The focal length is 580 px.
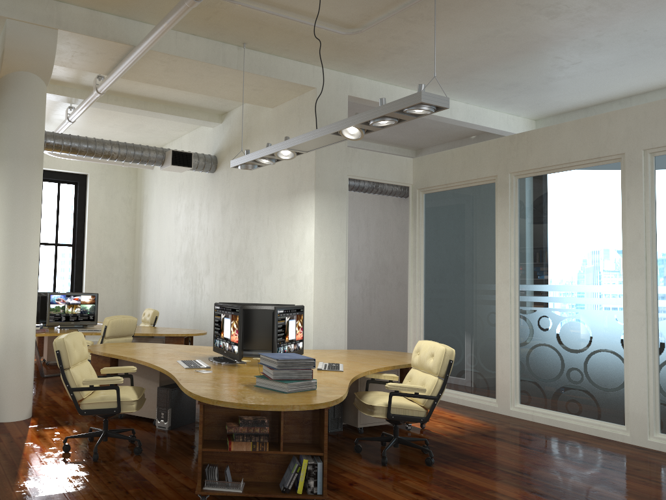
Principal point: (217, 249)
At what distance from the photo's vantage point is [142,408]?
608 cm

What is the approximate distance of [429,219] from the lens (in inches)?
325

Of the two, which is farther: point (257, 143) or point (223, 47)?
point (257, 143)

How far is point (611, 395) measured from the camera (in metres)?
6.02

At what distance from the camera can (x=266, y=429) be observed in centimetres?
385

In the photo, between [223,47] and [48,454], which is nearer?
[48,454]

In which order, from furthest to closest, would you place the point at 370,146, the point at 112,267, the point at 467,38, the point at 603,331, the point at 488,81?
the point at 112,267 > the point at 370,146 > the point at 488,81 > the point at 467,38 > the point at 603,331

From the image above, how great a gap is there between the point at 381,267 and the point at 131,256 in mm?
5778

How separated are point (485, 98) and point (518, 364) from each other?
4.19 m

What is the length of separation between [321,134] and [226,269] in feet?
15.1

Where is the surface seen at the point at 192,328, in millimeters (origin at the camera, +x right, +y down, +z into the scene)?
(-475, 1453, 10696)

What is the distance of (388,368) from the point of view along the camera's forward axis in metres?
5.52

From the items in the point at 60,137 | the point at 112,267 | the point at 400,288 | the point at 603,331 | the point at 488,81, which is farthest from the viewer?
the point at 112,267

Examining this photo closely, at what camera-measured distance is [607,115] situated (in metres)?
6.11

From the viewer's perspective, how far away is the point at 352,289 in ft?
45.3

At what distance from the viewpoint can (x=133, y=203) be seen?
45.0ft

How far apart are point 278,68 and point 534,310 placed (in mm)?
4294

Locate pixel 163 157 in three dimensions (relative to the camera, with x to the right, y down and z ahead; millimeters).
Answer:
(-908, -1553, 9662)

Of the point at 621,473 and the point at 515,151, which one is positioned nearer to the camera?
the point at 621,473

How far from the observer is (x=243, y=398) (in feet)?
12.4

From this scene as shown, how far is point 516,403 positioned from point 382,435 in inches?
98.3

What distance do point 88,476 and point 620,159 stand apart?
19.9ft

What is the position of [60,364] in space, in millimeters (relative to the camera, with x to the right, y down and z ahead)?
(-1309, 957, 4808)
